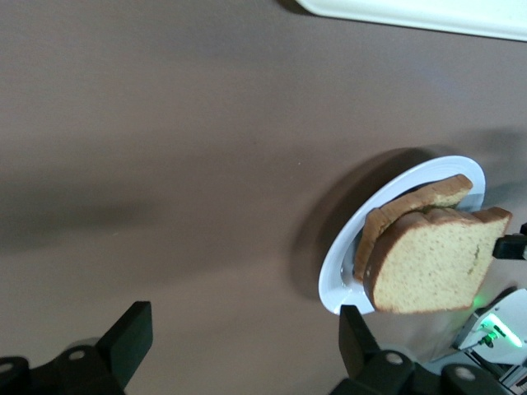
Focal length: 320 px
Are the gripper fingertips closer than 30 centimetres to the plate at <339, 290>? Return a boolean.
True
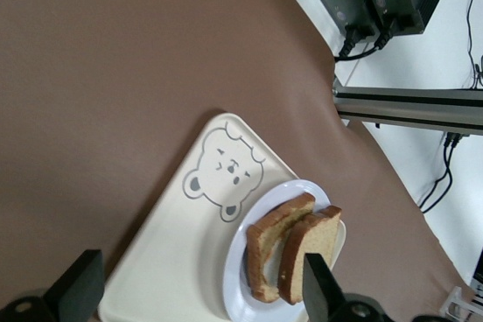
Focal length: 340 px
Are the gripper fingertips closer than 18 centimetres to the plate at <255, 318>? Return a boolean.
False
